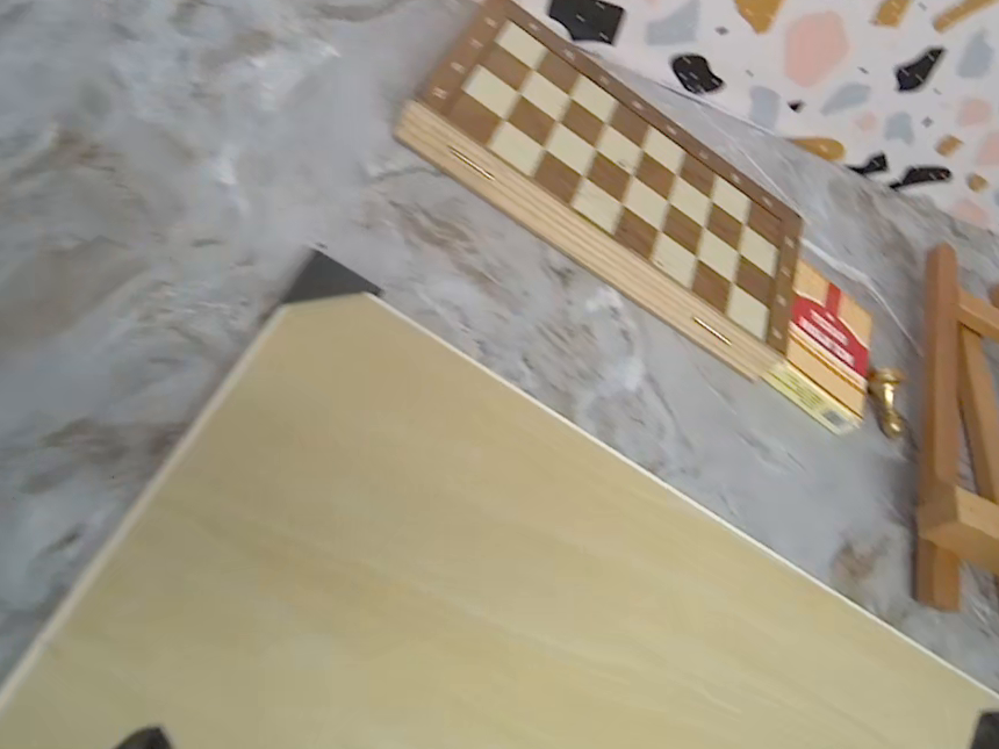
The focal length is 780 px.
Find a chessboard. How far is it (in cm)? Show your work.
Position in the image: (526, 117)
Endpoints: (443, 61), (790, 308)
Span in the image = sqrt((790 - 443)**2 + (308 - 61)**2) = 426 px
Physical span ~ 23.4 cm
Depth = focal length * physical span / span in the image = 780 * 23.4 / 426 = 42.8 cm
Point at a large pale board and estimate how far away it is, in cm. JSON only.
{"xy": [550, 746], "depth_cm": 29.4}
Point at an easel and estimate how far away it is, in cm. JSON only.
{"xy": [976, 528], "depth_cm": 41.7}
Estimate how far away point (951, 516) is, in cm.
41.8
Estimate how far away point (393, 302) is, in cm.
35.8
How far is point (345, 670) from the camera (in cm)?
27.1
